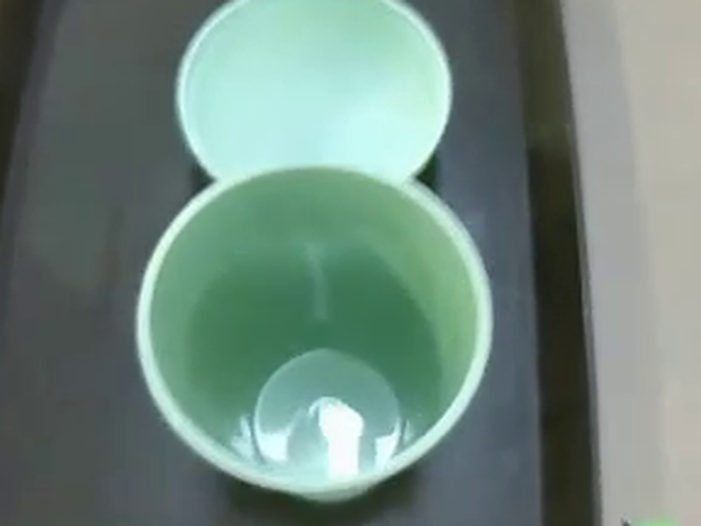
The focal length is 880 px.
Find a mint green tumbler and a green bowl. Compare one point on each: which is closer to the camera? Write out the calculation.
Mint green tumbler: pixel (315, 300), depth ≈ 31.7 cm
Green bowl: pixel (315, 69), depth ≈ 40.3 cm
Compare the depths: 31.7 < 40.3
Answer: mint green tumbler
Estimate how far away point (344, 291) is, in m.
0.305
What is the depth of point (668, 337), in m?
0.379
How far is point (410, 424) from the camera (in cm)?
34.7
